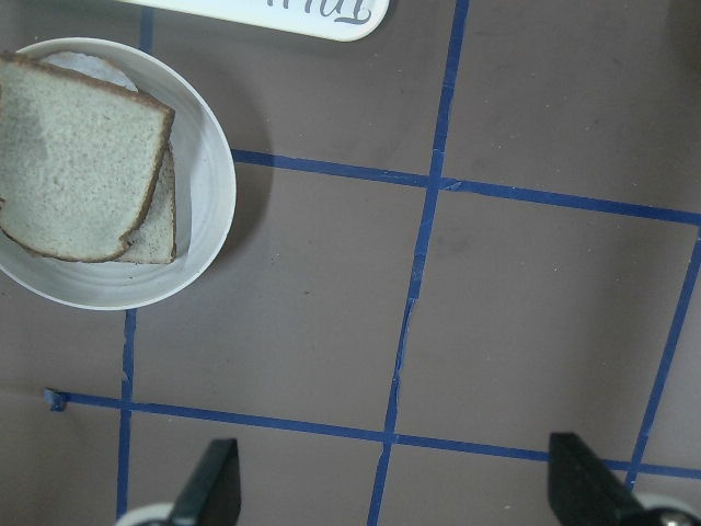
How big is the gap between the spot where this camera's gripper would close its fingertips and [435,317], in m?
0.30

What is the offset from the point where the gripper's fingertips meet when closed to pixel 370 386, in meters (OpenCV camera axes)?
(0.005, 0.055, 0.304)

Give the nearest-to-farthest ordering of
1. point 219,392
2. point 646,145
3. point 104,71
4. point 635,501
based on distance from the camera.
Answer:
point 635,501 < point 104,71 < point 646,145 < point 219,392

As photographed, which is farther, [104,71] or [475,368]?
[475,368]

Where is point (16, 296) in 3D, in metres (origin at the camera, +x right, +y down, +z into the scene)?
(-0.296, 0.029, 0.447)

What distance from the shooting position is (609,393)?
0.47m

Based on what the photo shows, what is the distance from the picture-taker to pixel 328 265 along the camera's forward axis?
0.44 meters

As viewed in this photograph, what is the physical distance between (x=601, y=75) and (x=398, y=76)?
162 mm

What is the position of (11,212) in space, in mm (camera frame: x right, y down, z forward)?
(-259, -39, 385)

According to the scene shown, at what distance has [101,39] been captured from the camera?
15.81 inches

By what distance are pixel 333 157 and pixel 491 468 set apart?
1.062ft

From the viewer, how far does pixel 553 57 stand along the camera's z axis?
0.40 meters

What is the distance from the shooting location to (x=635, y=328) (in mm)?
452

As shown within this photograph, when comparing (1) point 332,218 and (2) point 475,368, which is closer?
(1) point 332,218

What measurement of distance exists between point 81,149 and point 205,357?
20.0 cm

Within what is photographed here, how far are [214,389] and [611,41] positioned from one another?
44.5cm

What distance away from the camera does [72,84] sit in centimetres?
35.6

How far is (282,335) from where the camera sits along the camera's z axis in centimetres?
45.4

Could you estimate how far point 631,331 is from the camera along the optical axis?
453 millimetres

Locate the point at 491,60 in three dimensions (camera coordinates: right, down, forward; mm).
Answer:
(110, -160, 403)

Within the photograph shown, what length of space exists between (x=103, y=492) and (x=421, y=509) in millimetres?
306

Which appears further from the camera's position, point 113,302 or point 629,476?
point 629,476

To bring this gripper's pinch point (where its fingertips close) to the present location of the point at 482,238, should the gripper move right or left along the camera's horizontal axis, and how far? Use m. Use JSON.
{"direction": "right", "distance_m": 0.099}

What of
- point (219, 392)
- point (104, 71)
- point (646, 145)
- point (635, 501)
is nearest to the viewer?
point (635, 501)

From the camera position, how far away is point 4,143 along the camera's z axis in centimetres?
36.4

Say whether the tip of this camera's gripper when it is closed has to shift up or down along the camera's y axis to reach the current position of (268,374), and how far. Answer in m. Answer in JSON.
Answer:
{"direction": "down", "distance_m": 0.043}

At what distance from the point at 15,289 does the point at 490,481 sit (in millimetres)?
467
